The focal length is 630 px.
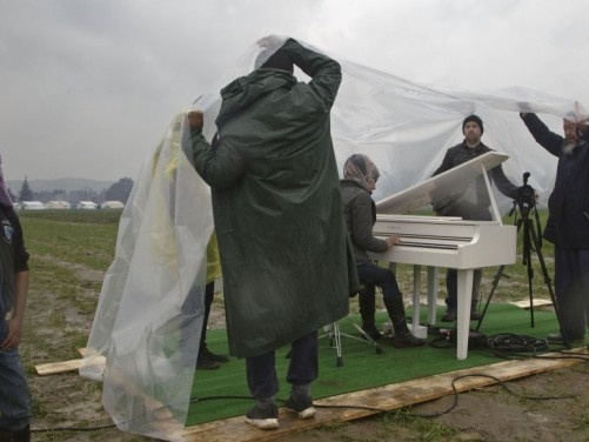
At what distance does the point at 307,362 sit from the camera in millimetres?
3265

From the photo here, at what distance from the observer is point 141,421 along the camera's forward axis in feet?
9.89

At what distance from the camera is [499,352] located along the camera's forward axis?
15.5 ft

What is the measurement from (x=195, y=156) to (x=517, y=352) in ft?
9.99

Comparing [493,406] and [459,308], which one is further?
[459,308]

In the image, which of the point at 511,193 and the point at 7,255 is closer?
the point at 7,255

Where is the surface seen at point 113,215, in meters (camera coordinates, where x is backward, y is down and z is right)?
(-64.23, -0.55, -18.79)

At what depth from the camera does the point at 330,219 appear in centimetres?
319

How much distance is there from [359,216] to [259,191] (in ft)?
5.58

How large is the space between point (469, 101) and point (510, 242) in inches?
43.3

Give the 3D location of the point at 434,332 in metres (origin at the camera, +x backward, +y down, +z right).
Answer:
(-5.46, 0.96, 1.21)

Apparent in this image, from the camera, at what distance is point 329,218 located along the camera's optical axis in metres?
3.18

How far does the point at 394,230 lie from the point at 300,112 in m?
2.12

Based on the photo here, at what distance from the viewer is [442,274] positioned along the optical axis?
10412 millimetres

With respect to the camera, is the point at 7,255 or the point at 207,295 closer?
the point at 7,255

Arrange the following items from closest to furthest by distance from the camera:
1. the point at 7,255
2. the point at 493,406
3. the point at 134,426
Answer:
the point at 7,255 → the point at 134,426 → the point at 493,406

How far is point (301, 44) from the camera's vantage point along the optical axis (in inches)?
138

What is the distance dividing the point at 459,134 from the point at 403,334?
171 centimetres

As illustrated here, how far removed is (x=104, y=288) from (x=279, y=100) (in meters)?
1.38

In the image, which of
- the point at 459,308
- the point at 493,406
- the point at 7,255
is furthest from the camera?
the point at 459,308

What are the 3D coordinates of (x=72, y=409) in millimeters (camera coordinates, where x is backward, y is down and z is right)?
(-3564, 1089, -1283)

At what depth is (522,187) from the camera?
497 centimetres

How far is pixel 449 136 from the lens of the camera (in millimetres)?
5236
